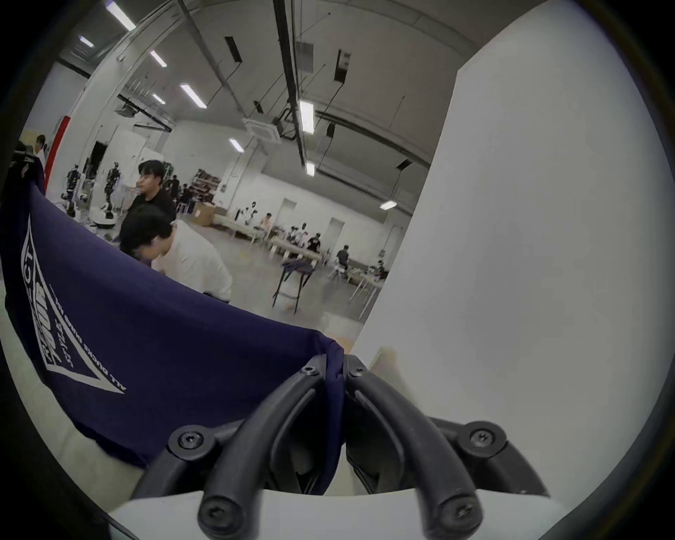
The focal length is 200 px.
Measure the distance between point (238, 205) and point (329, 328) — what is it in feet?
22.306

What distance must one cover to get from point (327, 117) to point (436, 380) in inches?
189.88

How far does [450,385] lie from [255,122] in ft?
19.148

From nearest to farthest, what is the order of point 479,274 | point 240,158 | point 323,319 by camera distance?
point 479,274
point 323,319
point 240,158

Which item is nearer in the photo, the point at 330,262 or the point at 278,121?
the point at 278,121

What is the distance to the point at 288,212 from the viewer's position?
7490mm

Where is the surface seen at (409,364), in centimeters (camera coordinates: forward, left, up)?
(62.0, -25.1, -32.6)

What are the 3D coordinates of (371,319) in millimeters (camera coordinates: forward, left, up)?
(1129, -194, -281)

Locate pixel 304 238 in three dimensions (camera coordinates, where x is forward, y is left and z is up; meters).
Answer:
(7.618, 1.279, 1.230)

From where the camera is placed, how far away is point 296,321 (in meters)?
2.684

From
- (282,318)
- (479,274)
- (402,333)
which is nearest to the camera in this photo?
(479,274)

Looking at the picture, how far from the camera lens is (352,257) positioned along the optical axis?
821.5 cm

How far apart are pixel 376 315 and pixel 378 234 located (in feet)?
24.795

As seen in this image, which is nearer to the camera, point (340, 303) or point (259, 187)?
point (340, 303)

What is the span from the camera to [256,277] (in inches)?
147.76

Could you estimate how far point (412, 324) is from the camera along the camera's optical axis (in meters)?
0.716

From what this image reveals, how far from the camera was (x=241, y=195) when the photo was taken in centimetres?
715.9

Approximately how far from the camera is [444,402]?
0.395m

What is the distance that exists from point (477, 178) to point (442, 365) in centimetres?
68.0

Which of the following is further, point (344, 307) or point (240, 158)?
point (240, 158)

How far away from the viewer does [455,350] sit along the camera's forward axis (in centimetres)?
45.5

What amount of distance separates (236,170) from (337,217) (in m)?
4.898

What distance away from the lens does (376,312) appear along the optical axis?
1093mm
